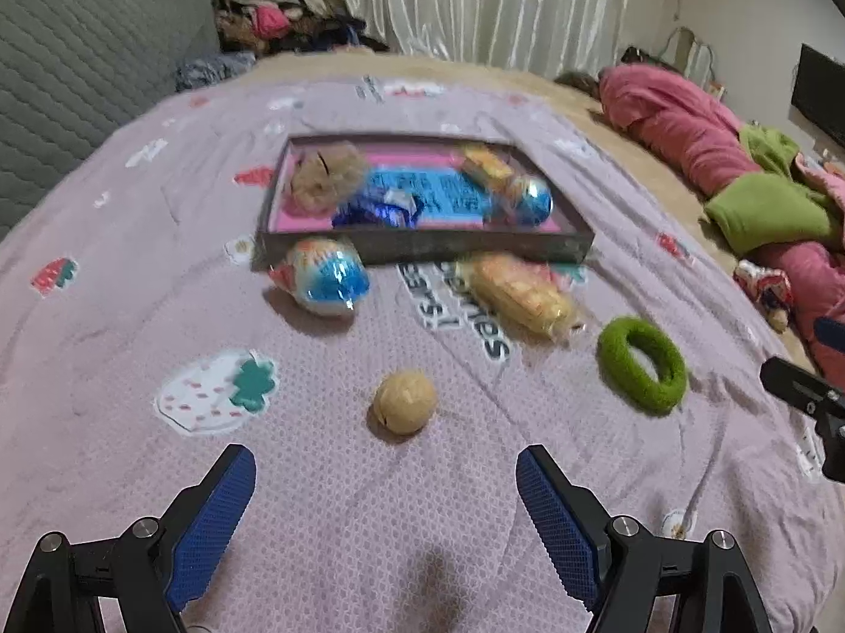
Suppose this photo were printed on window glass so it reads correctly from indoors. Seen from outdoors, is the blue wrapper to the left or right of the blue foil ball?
right
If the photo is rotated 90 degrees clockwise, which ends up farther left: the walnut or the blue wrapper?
the walnut
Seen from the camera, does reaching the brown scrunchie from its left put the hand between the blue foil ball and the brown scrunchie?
no
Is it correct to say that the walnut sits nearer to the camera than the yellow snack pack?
yes
